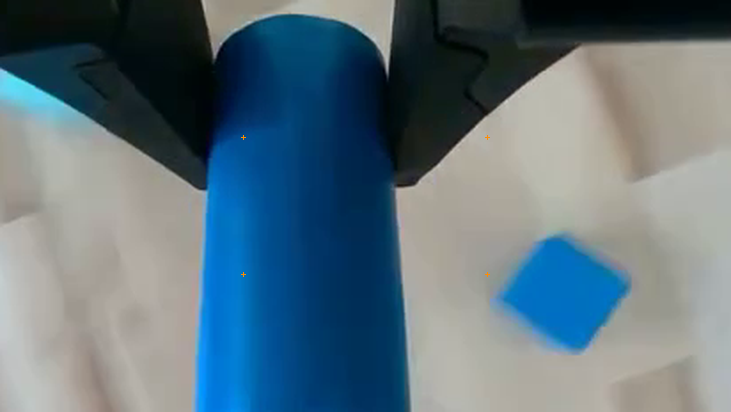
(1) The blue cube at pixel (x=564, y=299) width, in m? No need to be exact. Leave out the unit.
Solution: 0.04
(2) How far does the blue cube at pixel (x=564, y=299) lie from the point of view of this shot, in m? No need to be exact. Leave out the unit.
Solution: 0.20
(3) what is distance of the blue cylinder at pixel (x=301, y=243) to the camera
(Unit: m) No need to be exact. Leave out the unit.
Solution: 0.07
